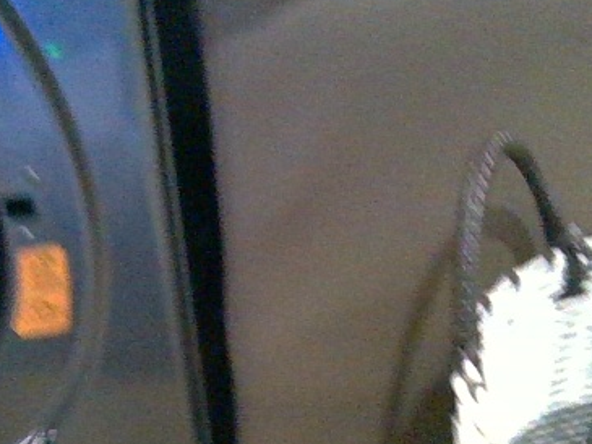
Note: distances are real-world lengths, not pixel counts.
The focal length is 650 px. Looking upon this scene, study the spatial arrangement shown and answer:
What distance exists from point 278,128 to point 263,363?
0.556 ft

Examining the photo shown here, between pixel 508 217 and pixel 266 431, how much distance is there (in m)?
0.233

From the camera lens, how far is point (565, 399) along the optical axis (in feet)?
1.424

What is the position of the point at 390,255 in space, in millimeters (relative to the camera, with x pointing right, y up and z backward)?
(59, -22, -416)

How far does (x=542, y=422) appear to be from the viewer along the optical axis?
430 millimetres

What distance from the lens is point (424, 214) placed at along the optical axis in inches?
15.96

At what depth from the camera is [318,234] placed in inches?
16.19

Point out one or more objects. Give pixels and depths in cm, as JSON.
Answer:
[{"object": "woven basket", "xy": [542, 433], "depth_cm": 43.6}]

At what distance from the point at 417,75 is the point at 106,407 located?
0.295 meters

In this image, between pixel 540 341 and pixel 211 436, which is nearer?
pixel 540 341

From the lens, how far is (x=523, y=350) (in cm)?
38.2

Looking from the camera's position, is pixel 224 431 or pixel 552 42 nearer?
pixel 552 42

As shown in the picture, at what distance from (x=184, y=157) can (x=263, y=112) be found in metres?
0.059

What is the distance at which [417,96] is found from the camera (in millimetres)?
377

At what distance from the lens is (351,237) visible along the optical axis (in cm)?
41.2

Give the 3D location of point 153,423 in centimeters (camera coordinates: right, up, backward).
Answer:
(-10.0, -14.2, -43.8)

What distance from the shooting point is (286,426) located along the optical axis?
1.563 feet

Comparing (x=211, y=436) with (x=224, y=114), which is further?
(x=211, y=436)
